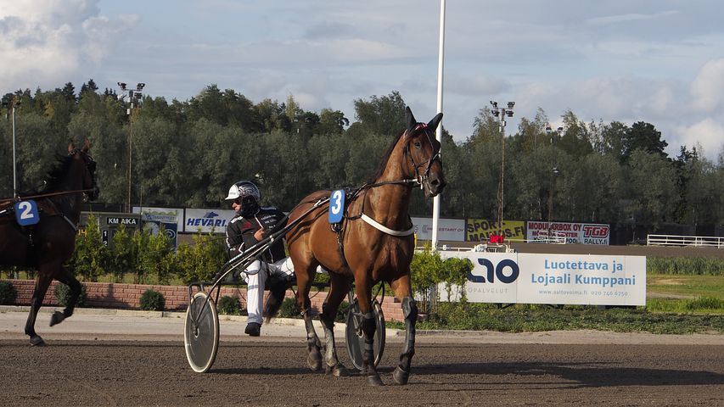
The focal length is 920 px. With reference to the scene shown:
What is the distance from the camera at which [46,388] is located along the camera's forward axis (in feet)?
25.3

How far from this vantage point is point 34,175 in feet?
196

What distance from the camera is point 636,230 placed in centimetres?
6662

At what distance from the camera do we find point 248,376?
8.66 meters

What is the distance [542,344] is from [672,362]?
8.01ft

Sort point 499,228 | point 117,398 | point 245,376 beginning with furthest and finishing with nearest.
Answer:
point 499,228 → point 245,376 → point 117,398

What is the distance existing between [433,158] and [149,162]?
5624cm

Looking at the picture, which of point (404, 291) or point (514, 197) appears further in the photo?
point (514, 197)

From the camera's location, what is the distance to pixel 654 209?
255 feet

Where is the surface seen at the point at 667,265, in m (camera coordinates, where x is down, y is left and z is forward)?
(2.55, -12.49, 37.66)

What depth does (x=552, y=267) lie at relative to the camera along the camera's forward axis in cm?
1877

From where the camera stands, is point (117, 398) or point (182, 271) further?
point (182, 271)

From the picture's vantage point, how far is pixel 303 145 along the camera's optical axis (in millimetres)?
67750

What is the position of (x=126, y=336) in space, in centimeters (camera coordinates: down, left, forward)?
(184, 325, 1275)

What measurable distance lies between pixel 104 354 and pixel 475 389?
429 cm

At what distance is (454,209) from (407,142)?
2516 inches

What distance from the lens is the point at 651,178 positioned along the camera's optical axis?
7900 centimetres

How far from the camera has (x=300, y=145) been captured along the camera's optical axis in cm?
6700

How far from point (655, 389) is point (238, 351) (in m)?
4.70

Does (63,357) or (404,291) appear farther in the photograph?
(63,357)

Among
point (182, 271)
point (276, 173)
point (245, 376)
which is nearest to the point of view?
point (245, 376)

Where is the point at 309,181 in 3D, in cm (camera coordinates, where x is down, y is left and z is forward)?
(-165, 385, 6738)

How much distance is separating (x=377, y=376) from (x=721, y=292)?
23060 millimetres
